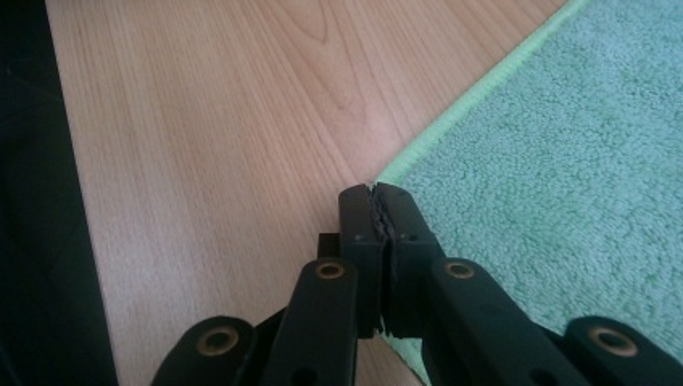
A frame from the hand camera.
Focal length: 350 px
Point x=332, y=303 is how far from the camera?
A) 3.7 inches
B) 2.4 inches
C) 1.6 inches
B)
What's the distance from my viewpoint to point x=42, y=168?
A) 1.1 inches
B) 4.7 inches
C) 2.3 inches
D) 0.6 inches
B)
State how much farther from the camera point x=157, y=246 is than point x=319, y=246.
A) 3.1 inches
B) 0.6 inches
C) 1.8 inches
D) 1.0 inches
D)
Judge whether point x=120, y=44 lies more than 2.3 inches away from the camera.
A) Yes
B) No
A)
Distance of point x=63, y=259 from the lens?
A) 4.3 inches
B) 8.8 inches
A)
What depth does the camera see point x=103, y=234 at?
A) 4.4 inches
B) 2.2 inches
A)
